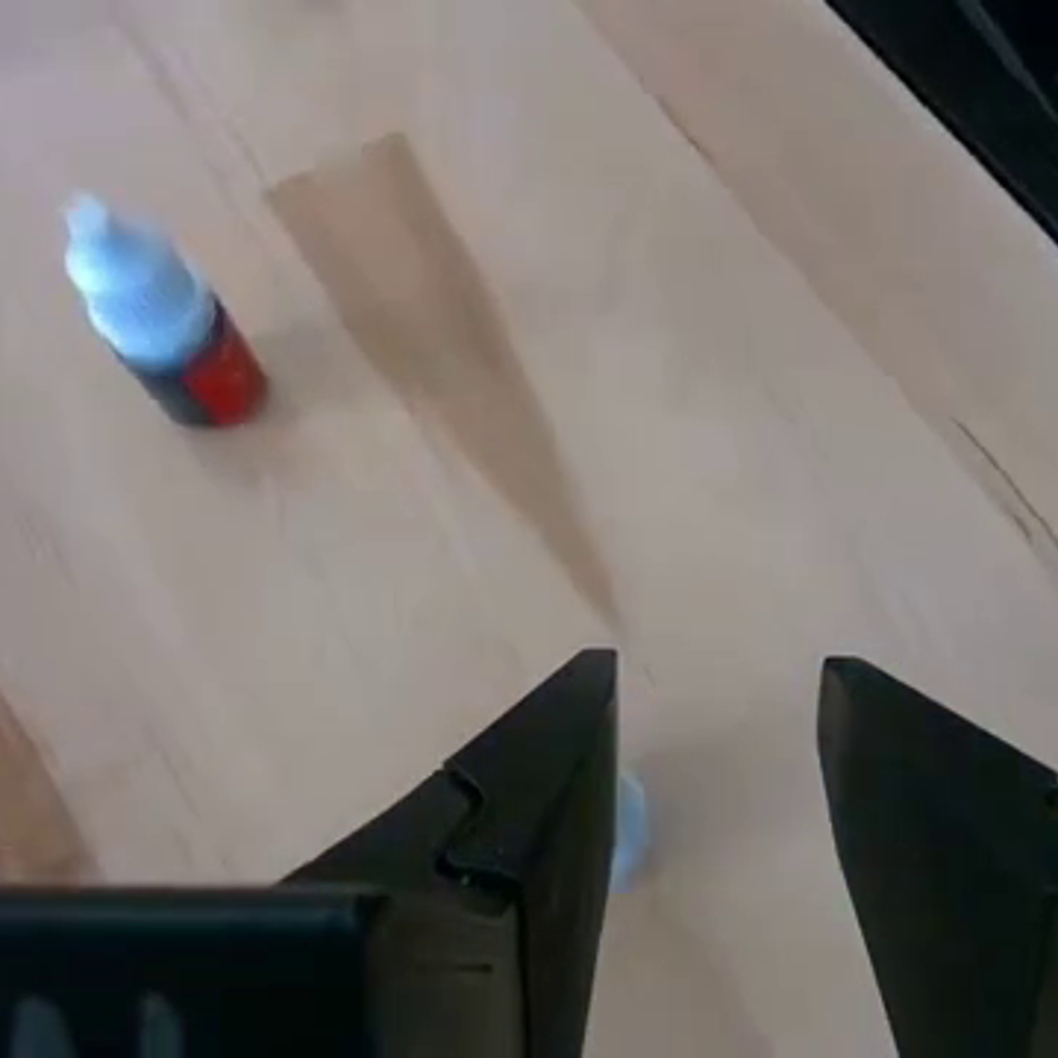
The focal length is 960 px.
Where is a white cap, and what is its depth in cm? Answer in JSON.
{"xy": [151, 304], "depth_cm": 14.9}
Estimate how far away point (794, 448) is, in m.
0.19
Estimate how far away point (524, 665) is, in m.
0.17
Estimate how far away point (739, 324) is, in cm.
19.7
